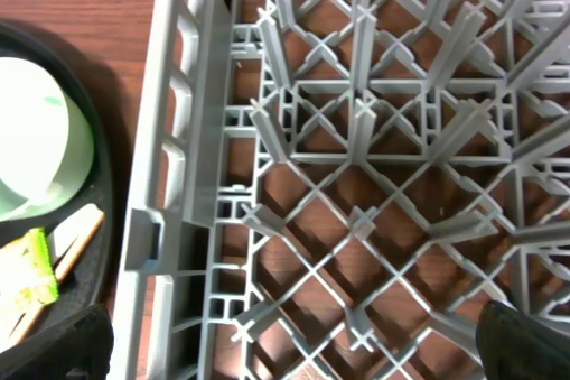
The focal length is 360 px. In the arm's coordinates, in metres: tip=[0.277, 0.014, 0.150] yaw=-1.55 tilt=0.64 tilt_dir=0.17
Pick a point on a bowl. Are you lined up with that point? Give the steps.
Bowl: pixel (5, 139)
Where the gripper would land if lowered vertically: (319, 298)
Offset right in the image ≈ -0.247 m
Offset up in the image ≈ 0.120 m
Image right, in the arm's axes = (cos(yaw), sin(yaw)) = (cos(-1.55), sin(-1.55)) = (0.021, -1.000)
Image up, in the arm's axes = (-sin(yaw), cos(yaw)) = (1.000, 0.021)
Move = offset right · image right + offset up · image up = -0.247 · (0.021, -1.000) + 0.120 · (1.000, 0.021) = (0.115, 0.250) m
New position = tip + move = (0.277, 0.014) + (0.115, 0.250) = (0.392, 0.264) m
Distance to move = √(0.115² + 0.250²) = 0.275 m
Lined up (within 0.02 m)? 0.275 ≥ 0.02, so no
